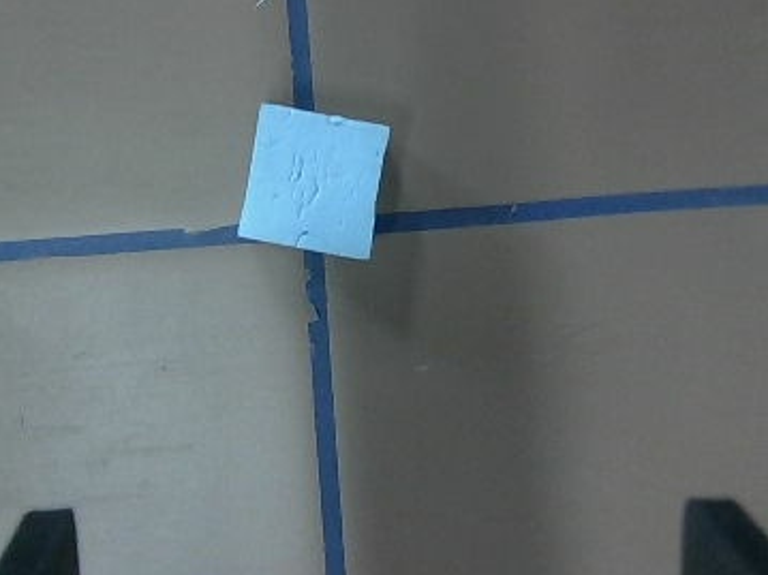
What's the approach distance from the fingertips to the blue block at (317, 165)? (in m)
0.28 metres
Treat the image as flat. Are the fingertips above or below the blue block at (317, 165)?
below
